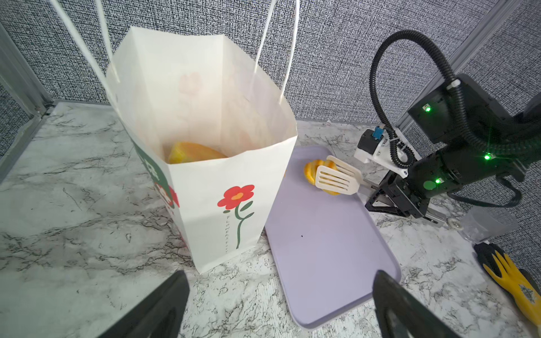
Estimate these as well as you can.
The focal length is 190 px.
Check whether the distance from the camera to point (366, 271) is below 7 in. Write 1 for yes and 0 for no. 0
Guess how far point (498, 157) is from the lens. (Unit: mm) about 220 mm
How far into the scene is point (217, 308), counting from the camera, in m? about 0.30 m
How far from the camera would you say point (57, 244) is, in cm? about 29 cm
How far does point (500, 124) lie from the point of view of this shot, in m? about 0.21 m
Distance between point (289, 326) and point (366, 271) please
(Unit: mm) about 190 mm
